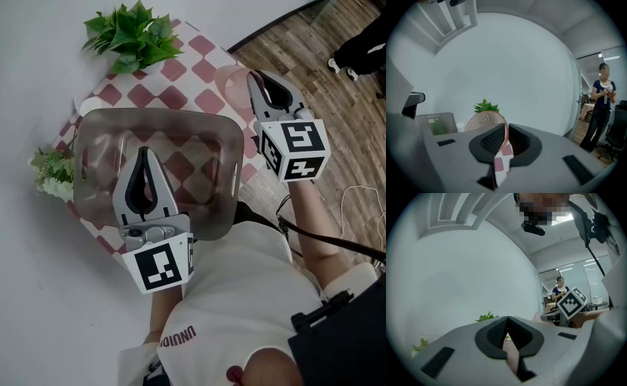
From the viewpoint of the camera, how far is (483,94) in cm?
46.3

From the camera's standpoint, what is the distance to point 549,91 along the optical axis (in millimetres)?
621

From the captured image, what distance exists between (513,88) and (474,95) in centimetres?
34.8

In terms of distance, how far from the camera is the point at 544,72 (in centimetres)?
59.0

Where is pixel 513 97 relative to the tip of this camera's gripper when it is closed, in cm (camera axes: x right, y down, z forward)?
(6.7, -3.4, 41.5)

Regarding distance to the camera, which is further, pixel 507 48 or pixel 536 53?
pixel 536 53

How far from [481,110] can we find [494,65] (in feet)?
1.27

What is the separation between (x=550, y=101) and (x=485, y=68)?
2.767 feet

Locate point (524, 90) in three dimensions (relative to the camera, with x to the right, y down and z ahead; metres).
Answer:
(0.170, -0.043, 0.542)

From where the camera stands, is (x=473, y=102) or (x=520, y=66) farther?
(x=520, y=66)

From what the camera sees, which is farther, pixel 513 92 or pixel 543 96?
pixel 543 96

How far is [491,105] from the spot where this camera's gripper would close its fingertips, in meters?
0.33

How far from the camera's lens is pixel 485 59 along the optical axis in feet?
1.47

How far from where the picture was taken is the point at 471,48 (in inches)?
16.07

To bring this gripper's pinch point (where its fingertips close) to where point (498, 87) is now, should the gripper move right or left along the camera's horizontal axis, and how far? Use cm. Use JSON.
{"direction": "left", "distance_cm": 7.1}

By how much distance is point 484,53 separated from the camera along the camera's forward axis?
1.447 ft

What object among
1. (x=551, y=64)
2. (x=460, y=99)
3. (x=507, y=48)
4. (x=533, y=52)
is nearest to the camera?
(x=460, y=99)

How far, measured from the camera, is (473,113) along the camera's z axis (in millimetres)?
450

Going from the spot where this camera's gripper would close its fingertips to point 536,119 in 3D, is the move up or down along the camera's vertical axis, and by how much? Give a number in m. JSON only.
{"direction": "down", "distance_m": 0.227}

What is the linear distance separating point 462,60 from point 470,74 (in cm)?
17.9

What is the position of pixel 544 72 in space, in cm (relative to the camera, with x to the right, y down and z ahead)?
(44.7, -28.1, 58.9)

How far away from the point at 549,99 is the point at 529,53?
0.61 metres

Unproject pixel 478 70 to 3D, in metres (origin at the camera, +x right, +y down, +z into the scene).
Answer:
(-0.249, -0.219, 0.441)

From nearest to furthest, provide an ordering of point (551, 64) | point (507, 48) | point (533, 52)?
point (507, 48), point (533, 52), point (551, 64)

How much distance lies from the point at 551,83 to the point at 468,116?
1000mm

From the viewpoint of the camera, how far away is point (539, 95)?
23.01 inches

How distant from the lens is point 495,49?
0.46m
